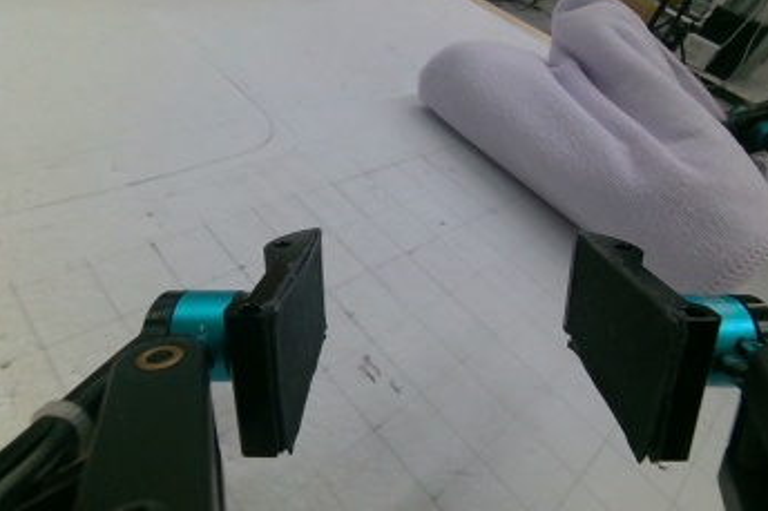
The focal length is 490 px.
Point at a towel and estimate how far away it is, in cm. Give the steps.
Location: (617, 143)
Endpoints: (516, 47), (765, 258)
Size in pixels = √((765 - 516)² + (258 - 47)²) = 326 px
Actual size ≈ 15.9 cm
Distance = focal length · actual size / size in pixels = 490 · 15.9 / 326 = 23.9 cm
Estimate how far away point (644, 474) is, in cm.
14.9
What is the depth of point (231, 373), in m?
0.07
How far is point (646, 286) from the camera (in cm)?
7.8
